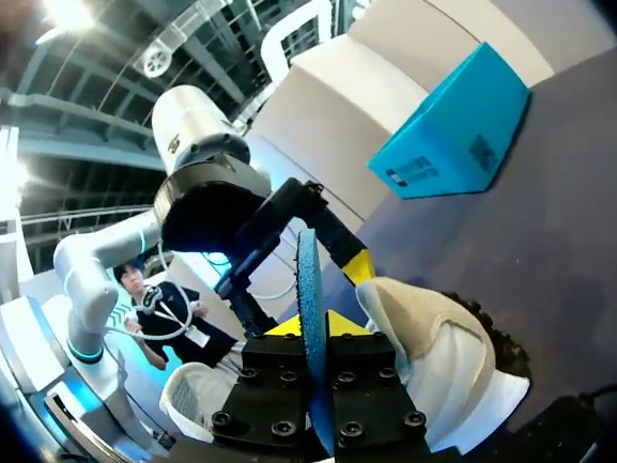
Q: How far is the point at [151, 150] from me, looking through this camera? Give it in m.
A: Close to 4.33 m.
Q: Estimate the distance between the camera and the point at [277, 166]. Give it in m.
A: Roughly 1.91 m from the viewpoint.
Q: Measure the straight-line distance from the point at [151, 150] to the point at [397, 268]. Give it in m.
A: 6.05 m
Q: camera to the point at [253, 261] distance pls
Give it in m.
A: 0.19 m, roughly.
